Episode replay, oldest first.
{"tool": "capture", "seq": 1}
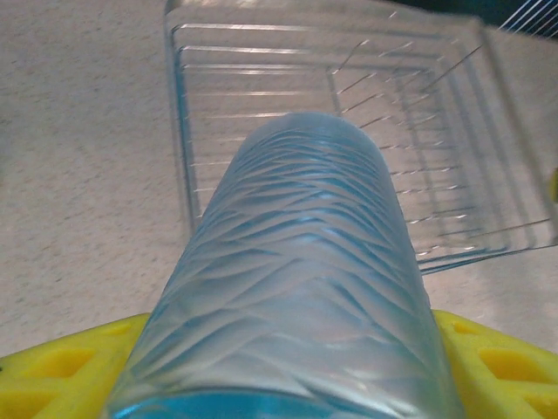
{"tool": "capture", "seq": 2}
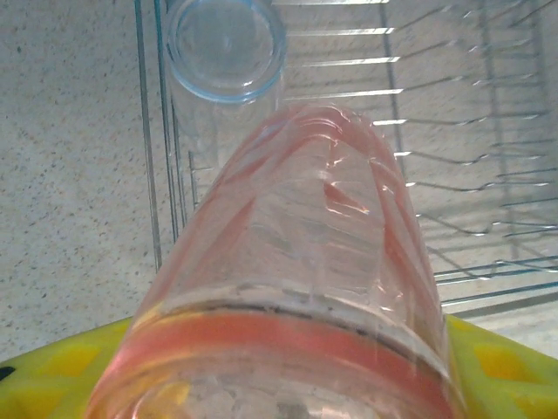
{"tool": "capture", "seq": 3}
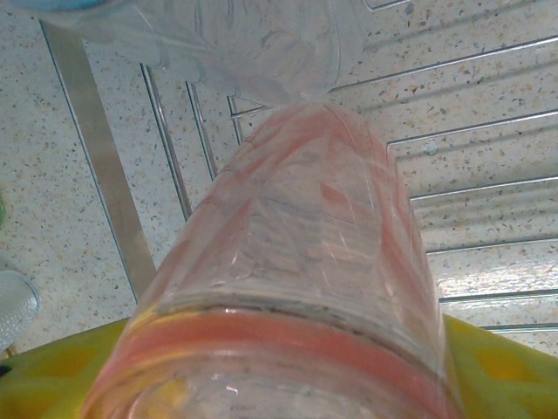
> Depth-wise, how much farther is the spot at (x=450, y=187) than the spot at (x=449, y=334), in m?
0.112 m
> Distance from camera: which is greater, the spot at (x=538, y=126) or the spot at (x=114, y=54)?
The spot at (x=114, y=54)
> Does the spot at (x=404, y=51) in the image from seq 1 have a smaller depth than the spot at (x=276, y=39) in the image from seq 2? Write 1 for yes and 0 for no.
0
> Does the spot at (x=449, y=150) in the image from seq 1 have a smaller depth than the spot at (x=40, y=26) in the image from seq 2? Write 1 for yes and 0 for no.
0
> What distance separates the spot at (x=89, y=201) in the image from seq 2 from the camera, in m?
0.304 m
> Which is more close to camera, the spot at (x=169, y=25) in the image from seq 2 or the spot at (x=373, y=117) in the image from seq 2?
The spot at (x=169, y=25) in the image from seq 2
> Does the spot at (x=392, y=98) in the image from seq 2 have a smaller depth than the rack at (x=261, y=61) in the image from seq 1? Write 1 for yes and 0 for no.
1
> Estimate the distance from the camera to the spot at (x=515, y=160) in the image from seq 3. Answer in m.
0.178 m
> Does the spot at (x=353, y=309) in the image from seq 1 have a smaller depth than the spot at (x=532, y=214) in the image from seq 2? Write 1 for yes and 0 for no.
1
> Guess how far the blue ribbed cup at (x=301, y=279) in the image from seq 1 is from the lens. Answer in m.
0.068 m
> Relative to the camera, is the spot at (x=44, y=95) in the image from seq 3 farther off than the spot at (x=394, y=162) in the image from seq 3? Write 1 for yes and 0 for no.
1
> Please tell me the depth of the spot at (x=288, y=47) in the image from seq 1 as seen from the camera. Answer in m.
0.488 m
